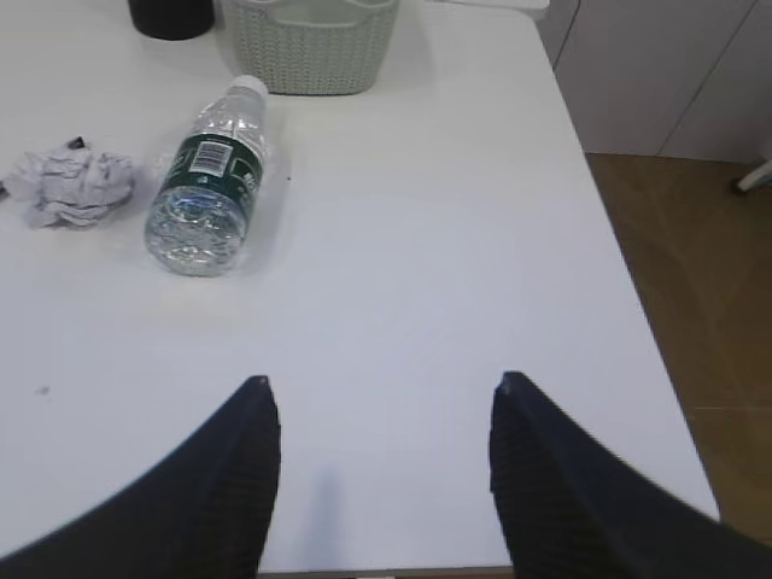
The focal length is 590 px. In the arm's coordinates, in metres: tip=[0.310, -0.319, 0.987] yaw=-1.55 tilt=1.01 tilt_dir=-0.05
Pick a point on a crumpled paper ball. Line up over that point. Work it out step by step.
Crumpled paper ball: at (70, 183)
Where the gripper would land: (324, 553)
Offset right in the picture ~ -0.175 m
Offset up in the picture ~ 0.217 m
Picture right, in the arm's axes = (cos(yaw), sin(yaw)) = (cos(-1.55), sin(-1.55)) = (0.021, -1.000)
Picture up, in the arm's axes = (-sin(yaw), cos(yaw)) = (1.000, 0.021)
Move = offset right * picture right + offset up * picture up = -0.175 * (0.021, -1.000) + 0.217 * (1.000, 0.021) = (0.213, 0.180) m
Target = tip + move = (0.310, -0.319) + (0.213, 0.180) = (0.523, -0.139) m
Distance to move = sqrt(0.213**2 + 0.180**2) = 0.279 m
Already lined up (within 0.02 m)? 0.279 >= 0.02, so no
